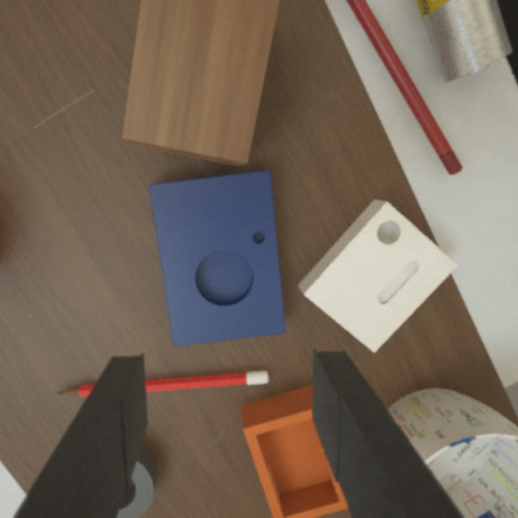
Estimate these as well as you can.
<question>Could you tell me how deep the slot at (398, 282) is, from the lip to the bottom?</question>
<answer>0.004 m</answer>
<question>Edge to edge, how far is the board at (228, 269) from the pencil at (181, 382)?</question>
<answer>0.028 m</answer>
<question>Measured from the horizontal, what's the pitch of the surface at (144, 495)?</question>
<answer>0 degrees</answer>
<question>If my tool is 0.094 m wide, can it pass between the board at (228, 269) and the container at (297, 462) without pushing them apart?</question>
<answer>no</answer>
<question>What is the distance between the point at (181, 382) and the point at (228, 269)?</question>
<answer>0.082 m</answer>
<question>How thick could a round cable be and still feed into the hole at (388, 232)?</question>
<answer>0.014 m</answer>
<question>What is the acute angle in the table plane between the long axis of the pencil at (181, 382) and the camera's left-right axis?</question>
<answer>3 degrees</answer>
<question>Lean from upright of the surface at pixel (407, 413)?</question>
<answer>9 degrees</answer>
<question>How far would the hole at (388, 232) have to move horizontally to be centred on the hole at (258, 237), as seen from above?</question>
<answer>0.076 m</answer>
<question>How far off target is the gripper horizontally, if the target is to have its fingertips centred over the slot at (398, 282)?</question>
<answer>0.104 m</answer>
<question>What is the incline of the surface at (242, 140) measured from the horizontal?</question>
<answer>0 degrees</answer>
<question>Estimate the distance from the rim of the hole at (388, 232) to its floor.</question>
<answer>0.013 m</answer>
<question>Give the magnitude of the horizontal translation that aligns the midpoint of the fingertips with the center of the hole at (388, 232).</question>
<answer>0.100 m</answer>
